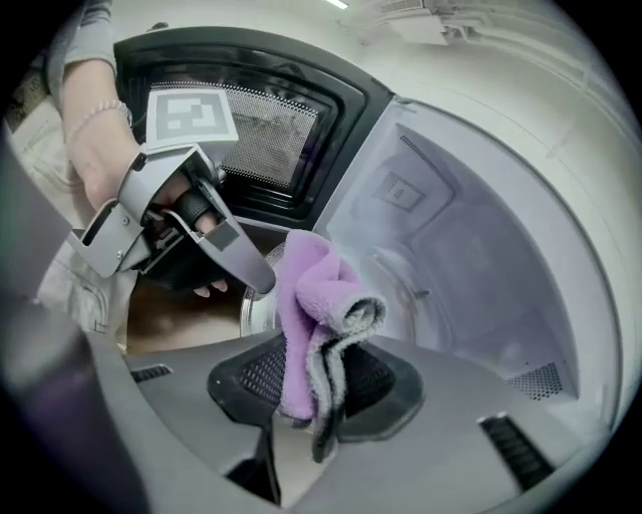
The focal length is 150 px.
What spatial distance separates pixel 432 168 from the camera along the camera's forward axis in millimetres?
189

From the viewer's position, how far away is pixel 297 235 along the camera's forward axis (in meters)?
0.12

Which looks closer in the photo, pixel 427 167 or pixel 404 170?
pixel 427 167

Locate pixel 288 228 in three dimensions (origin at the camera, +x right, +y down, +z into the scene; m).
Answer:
(-0.059, -0.047, 0.258)

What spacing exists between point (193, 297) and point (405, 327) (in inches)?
11.61

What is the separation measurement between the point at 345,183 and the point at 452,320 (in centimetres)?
36.5

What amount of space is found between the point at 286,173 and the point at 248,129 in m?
0.07

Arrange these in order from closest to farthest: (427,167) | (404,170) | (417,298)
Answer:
1. (427,167)
2. (404,170)
3. (417,298)

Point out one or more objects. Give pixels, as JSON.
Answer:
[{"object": "folded purple cloth", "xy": [306, 302]}]

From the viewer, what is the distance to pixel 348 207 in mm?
229

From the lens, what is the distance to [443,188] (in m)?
0.24

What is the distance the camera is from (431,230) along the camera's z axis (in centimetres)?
32.5

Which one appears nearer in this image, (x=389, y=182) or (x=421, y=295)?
(x=389, y=182)

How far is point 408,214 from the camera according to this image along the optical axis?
1.055 ft

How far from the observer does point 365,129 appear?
14.1 centimetres

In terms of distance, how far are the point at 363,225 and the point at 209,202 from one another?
0.26 meters

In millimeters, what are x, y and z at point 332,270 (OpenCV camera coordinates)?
(7, 10, 106)

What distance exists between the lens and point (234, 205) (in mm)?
206
